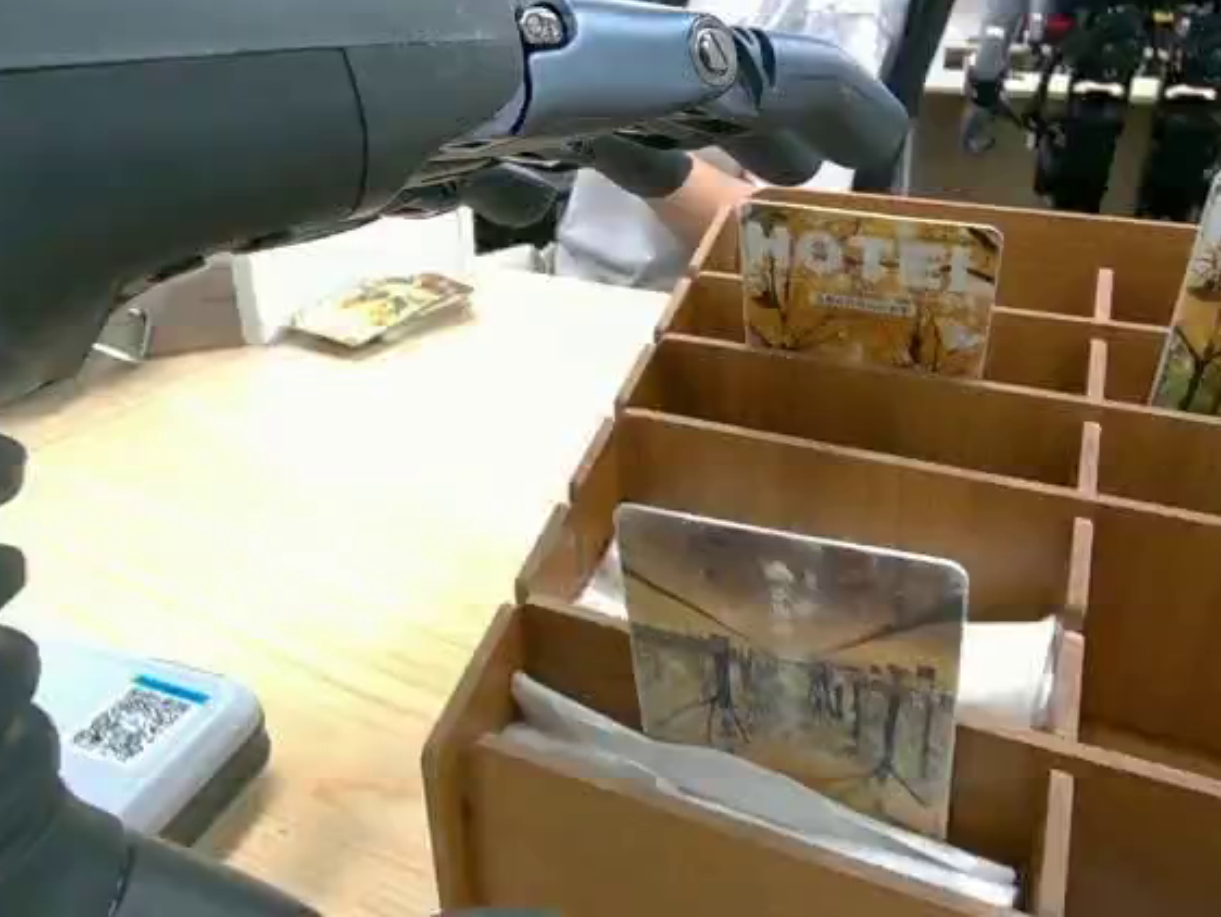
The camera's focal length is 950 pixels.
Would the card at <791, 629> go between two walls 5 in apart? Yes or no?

yes

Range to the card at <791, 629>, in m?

~0.143 m

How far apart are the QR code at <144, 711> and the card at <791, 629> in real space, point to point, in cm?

~16.8 cm

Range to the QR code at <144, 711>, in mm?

~223 mm

